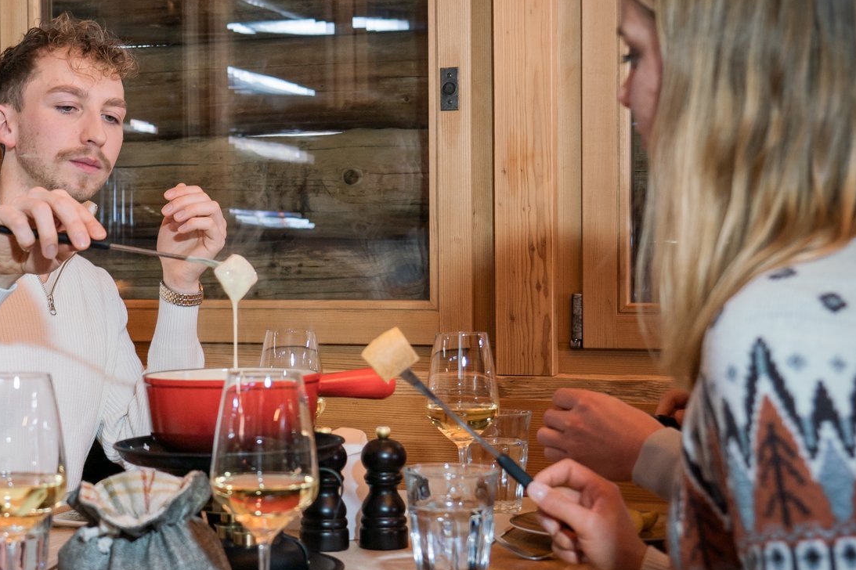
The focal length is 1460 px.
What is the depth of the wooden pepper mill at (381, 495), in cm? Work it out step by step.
Edges: (383, 426), (383, 550)
Physical size ≈ 15.4 cm
Apparent size = 550 - 426 = 124 px
Distance = focal length * physical size / apparent size = 1460 * 15.4 / 124 = 181.3 cm
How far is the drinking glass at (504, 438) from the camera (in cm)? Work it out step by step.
Edges: (499, 413), (497, 537)
Physical size ≈ 18.2 cm
Apparent size = sqrt((499 - 497)^2 + (537 - 413)^2) = 124 px
Distance = focal length * physical size / apparent size = 1460 * 18.2 / 124 = 214.3 cm
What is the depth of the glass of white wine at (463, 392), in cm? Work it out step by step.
Edges: (456, 331), (467, 461)
Physical size ≈ 18.2 cm
Apparent size = sqrt((467 - 456)^2 + (461 - 331)^2) = 130 px
Distance = focal length * physical size / apparent size = 1460 * 18.2 / 130 = 204.4 cm
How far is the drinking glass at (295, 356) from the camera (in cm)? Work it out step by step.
Edges: (313, 330), (313, 418)
Physical size ≈ 12.2 cm
Apparent size = 418 - 330 = 88 px
Distance = focal length * physical size / apparent size = 1460 * 12.2 / 88 = 202.4 cm
